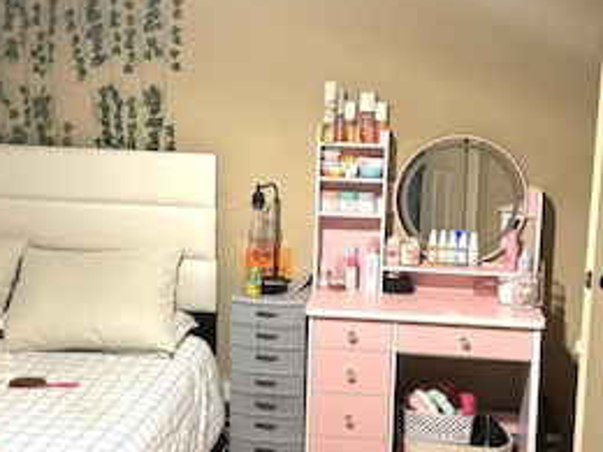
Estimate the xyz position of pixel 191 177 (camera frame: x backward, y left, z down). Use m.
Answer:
(-3.89, 0.43, -0.19)

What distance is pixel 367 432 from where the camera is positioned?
359 cm

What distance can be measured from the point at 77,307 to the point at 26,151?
0.73 meters

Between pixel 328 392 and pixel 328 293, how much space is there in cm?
40

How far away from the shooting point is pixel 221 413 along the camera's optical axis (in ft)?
12.5

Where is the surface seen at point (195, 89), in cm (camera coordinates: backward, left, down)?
(-396, 42, -54)

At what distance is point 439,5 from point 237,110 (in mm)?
870

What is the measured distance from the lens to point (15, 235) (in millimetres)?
3984

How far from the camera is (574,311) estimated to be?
3.92 meters

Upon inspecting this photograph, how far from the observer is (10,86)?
405 centimetres

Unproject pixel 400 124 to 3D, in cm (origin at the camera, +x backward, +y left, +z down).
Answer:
(-388, -38, -39)

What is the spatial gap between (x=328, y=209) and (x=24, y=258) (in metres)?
1.20

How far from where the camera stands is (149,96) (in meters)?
3.98

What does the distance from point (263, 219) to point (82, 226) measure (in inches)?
28.2

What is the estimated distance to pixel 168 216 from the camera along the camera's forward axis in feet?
12.8

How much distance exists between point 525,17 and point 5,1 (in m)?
2.04

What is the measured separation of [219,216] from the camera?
13.2ft

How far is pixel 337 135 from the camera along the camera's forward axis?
3793 mm
